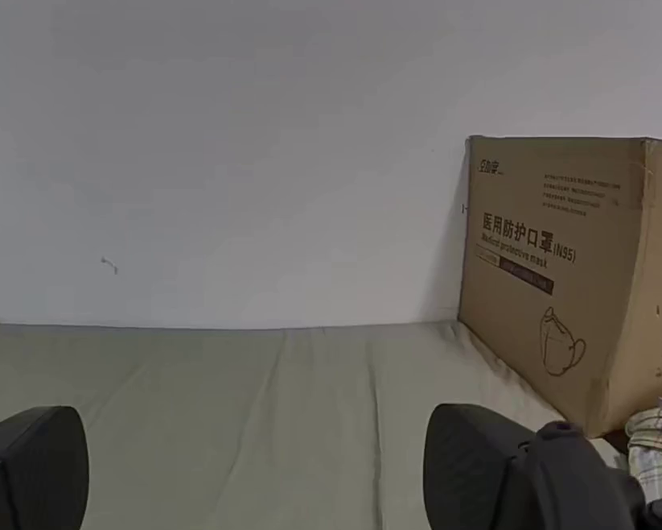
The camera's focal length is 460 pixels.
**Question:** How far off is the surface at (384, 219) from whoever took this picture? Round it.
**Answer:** 115 cm.

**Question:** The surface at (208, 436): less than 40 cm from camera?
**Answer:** No.

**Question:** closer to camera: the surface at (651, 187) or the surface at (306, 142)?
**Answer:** The surface at (651, 187).

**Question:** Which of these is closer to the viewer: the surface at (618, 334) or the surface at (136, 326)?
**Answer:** The surface at (618, 334).

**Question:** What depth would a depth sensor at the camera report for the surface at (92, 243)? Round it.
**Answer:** 102 cm.

